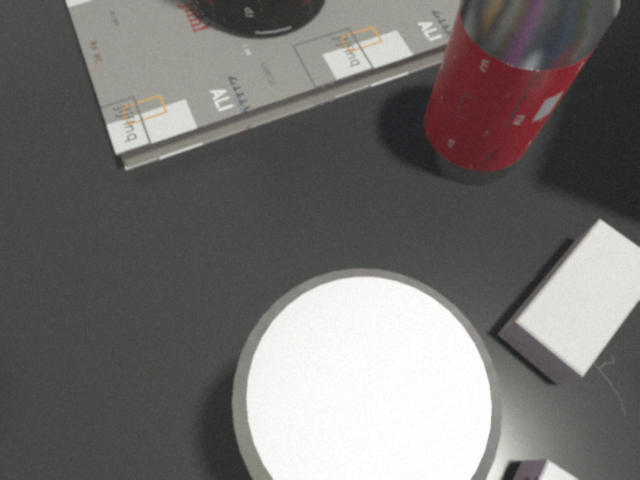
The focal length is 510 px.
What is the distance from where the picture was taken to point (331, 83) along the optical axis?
11.60 inches

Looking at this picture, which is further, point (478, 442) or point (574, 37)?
point (574, 37)

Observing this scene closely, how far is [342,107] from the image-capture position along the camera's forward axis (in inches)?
12.10

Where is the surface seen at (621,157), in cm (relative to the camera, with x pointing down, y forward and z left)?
(-4.8, 29.5, -17.5)

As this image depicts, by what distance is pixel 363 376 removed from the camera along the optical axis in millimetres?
123

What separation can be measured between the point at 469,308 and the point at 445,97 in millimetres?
105

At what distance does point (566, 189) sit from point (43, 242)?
28.6 cm

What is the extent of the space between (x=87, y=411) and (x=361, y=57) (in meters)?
0.239

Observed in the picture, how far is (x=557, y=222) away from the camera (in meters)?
0.277

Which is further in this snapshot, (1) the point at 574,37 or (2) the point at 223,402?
(2) the point at 223,402

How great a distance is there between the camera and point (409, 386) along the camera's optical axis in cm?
12.2

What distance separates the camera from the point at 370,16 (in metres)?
0.316

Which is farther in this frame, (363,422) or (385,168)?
(385,168)

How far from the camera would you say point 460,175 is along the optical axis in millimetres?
280

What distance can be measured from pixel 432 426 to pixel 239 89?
0.228 m

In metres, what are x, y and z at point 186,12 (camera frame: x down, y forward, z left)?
(-0.141, 0.315, 0.083)

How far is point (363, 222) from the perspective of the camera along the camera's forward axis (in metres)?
0.276

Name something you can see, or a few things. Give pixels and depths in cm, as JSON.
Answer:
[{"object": "can", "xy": [366, 385], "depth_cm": 12.2}]
